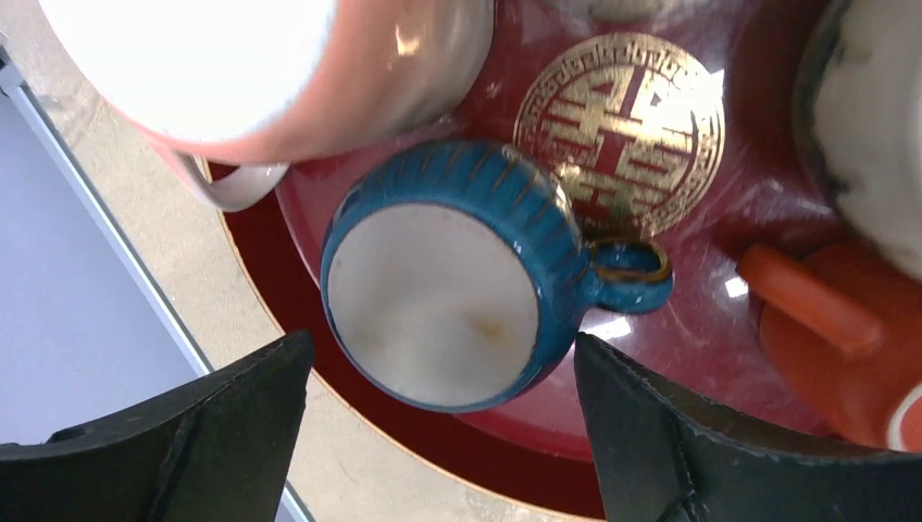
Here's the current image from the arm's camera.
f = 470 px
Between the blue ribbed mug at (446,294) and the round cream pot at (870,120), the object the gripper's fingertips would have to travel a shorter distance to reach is the blue ribbed mug.
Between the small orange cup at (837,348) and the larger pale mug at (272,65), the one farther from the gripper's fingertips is the small orange cup.
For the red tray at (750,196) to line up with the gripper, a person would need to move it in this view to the left.
